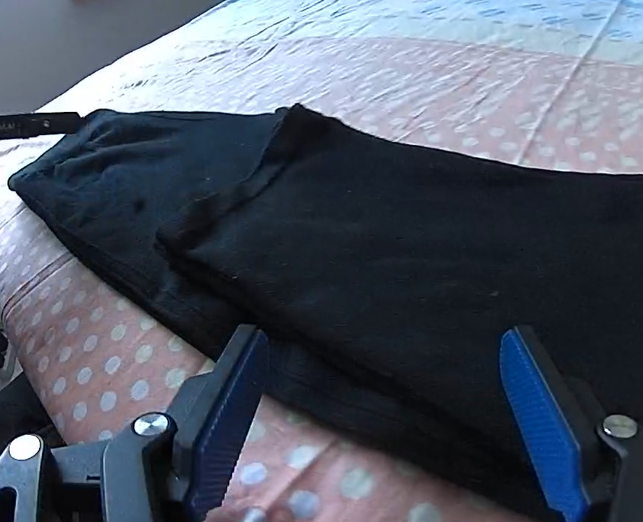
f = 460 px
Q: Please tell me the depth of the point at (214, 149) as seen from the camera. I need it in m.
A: Depth: 0.306 m.
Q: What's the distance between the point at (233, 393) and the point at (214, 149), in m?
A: I get 0.242 m.
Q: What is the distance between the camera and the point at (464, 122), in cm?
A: I'd estimate 29.1 cm.
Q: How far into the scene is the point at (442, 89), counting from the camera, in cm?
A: The camera is 33.7 cm from the point at (442, 89).
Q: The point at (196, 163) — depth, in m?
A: Maybe 0.300 m.
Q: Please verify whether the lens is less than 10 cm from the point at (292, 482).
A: No.
